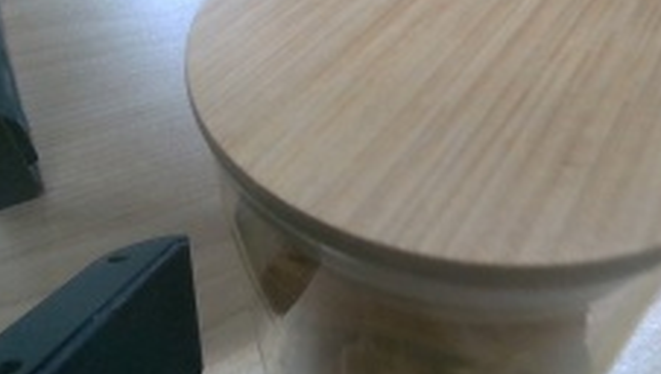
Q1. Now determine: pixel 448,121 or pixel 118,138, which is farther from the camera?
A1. The farther one is pixel 118,138.

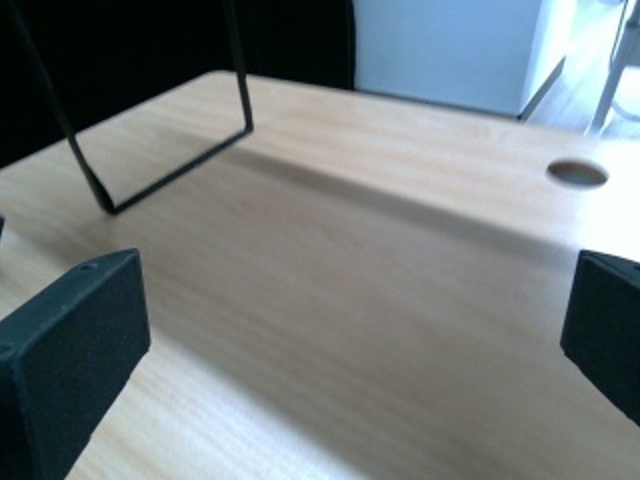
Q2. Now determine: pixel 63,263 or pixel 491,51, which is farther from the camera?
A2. The farther one is pixel 491,51.

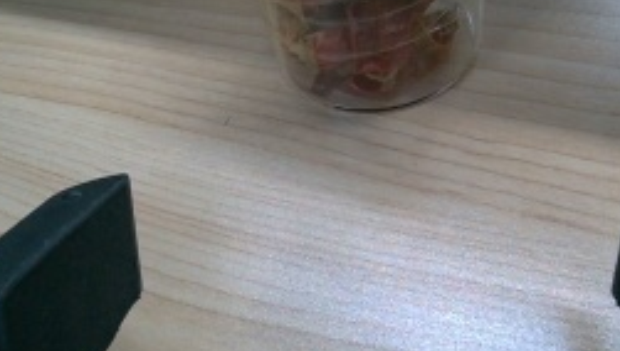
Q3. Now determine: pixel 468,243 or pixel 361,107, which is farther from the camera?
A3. The farther one is pixel 361,107.

